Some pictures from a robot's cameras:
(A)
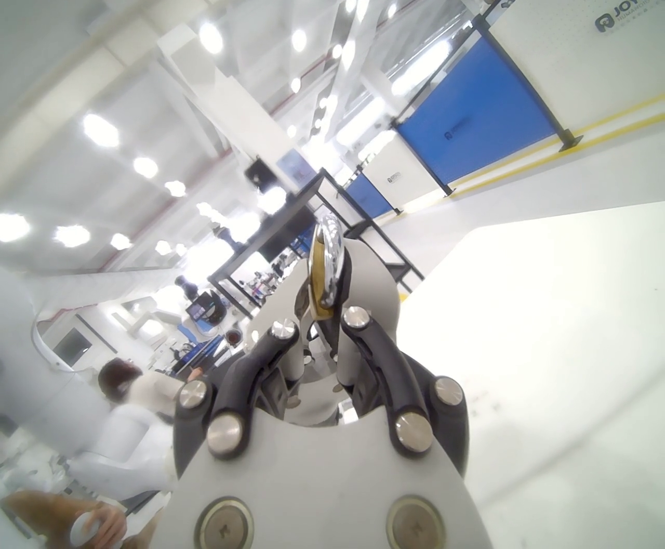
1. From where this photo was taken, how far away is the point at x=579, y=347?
About 256 mm.
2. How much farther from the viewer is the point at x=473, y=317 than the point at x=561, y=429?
About 204 mm.
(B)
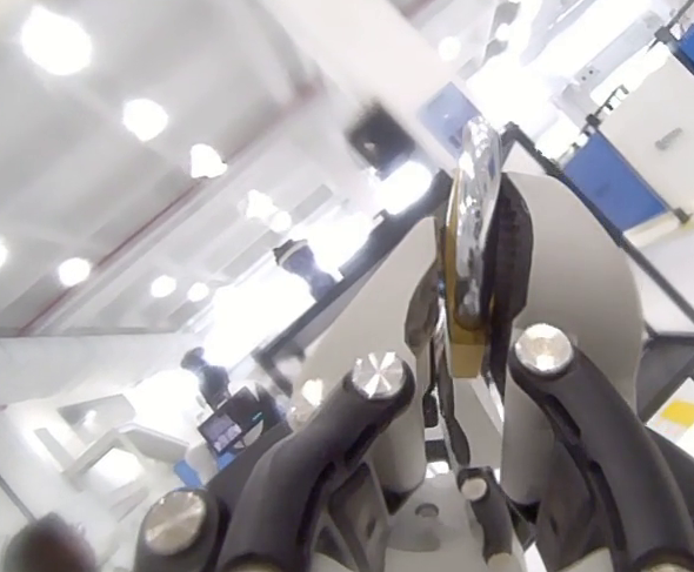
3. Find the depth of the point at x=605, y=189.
About 4336 mm.
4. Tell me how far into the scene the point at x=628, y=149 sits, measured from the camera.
About 3897 mm.
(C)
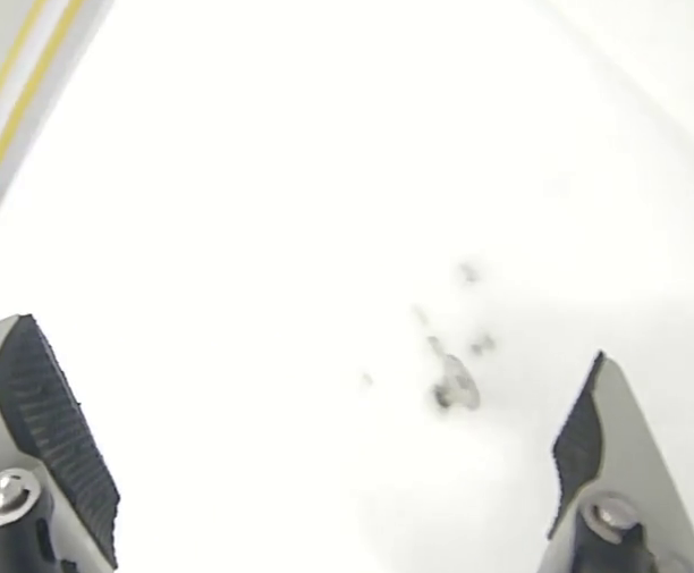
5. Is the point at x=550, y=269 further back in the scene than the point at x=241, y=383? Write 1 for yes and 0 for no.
0
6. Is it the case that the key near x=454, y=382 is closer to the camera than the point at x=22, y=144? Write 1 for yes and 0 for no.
1
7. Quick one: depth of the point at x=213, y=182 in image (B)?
About 5229 mm.
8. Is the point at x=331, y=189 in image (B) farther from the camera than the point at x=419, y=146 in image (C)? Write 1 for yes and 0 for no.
1
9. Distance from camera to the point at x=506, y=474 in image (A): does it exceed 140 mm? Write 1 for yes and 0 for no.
1
